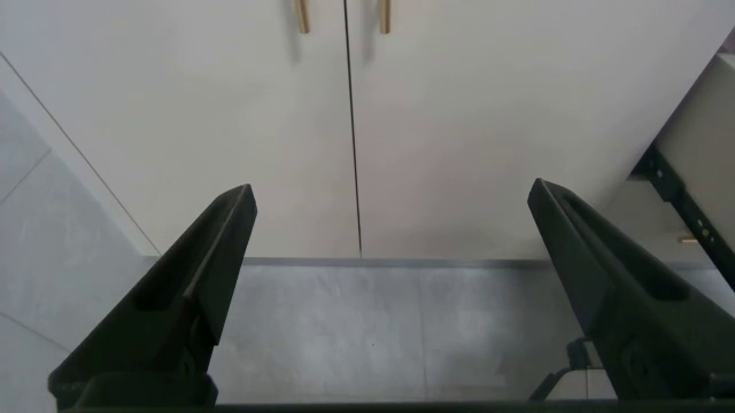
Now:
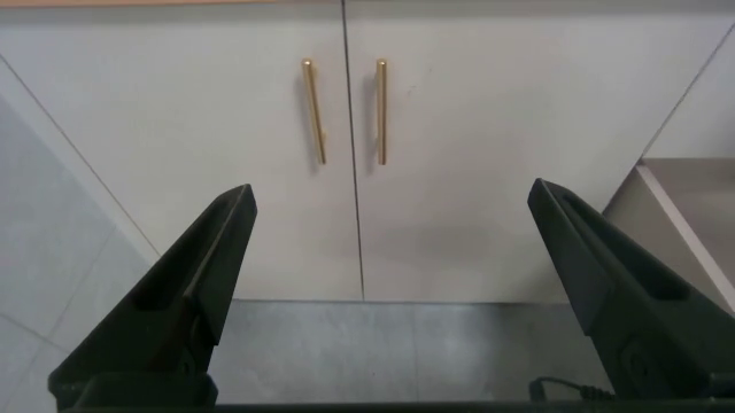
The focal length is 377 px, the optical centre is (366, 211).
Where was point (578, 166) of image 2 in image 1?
[643, 37]
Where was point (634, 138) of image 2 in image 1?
out of view
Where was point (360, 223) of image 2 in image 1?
[354, 133]
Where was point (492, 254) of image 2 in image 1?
[519, 182]
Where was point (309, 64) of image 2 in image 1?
out of view
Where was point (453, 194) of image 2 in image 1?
[474, 85]
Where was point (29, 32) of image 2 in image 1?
out of view
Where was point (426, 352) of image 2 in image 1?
[434, 320]
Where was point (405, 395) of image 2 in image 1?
[410, 368]
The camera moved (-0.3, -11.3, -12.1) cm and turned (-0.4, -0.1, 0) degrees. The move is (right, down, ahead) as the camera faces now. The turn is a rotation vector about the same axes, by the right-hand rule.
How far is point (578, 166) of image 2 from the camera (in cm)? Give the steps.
Same point in image 1: (643, 37)
Lens distortion: small
With the camera's turn undone = (643, 37) rotated by (0.4, 0.1, 0) degrees = (645, 34)
Parallax in y = 34 − 166 = -132 px
Pixels from centre = 34 − 211 = -177 px
Depth = (focal length × move down − pixels from centre × move ahead) ÷ parallax = (377 × (-11.3) − (-177) × (-12.1)) ÷ (-132) = (-4260.1 − 2141.7) ÷ (-132) = -6401.8 ÷ (-132) = 48.5 cm
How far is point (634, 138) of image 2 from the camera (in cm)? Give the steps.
Same point in image 1: out of view, so can't triangulate
Estimated depth ≈ 44.3 cm
